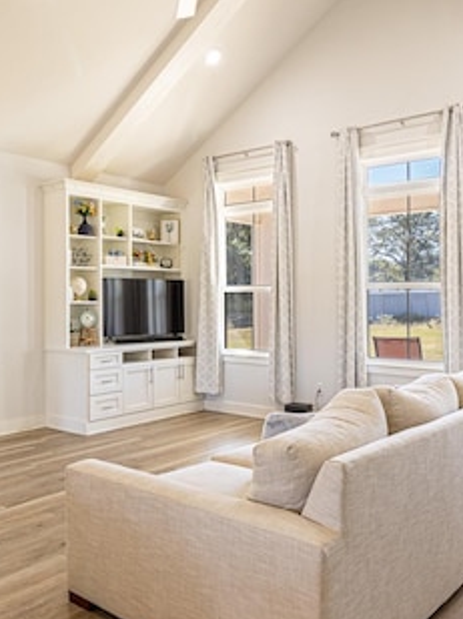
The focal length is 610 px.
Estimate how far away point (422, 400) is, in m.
2.561
